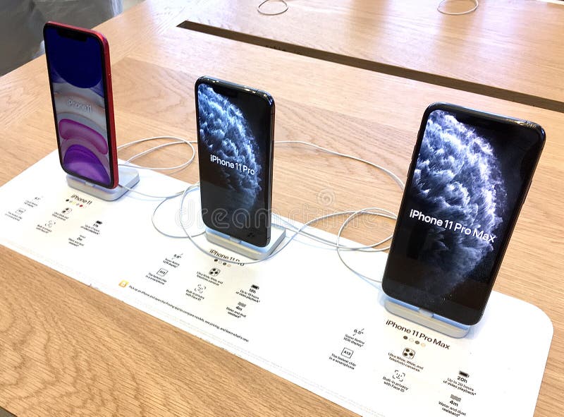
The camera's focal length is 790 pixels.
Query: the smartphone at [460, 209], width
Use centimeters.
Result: 8.1 cm
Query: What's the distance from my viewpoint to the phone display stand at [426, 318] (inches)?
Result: 23.9 in
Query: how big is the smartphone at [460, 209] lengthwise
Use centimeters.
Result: 14.8 cm
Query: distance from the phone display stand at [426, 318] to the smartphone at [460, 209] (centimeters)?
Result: 9.4 cm
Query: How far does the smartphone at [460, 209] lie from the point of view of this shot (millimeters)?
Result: 567 mm
